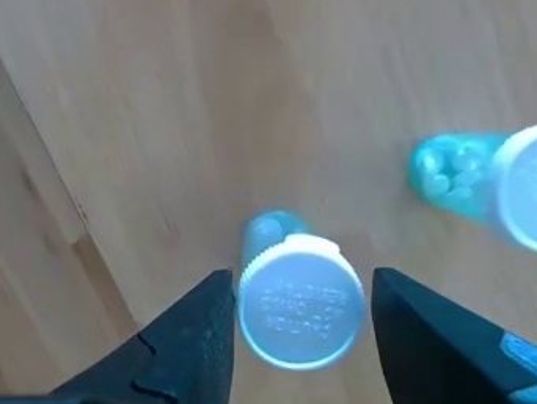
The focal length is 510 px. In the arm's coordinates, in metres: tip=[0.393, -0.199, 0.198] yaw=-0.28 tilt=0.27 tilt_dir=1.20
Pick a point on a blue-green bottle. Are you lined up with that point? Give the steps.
Blue-green bottle: pixel (297, 301)
Going straight down, the gripper lands at: (312, 289)
Gap right in the picture ≈ -0.004 m
Gap up in the picture ≈ -0.001 m
Picture right, in the arm's axes = (cos(yaw), sin(yaw)) = (cos(-0.28), sin(-0.28)) = (0.961, -0.276)
Picture up, in the arm's axes = (-sin(yaw), cos(yaw)) = (0.276, 0.961)
Move = gap right × picture right + gap up × picture up = -0.004 × (0.961, -0.276) + (-0.001) × (0.276, 0.961) = (-0.004, 0.000) m
Target = tip + move = (0.393, -0.199) + (-0.004, 0.000) = (0.389, -0.199) m
Distance to move = √((-0.004)² + 0.000²) = 0.004 m
Lined up (within 0.02 m)? 0.004 < 0.02, so yes
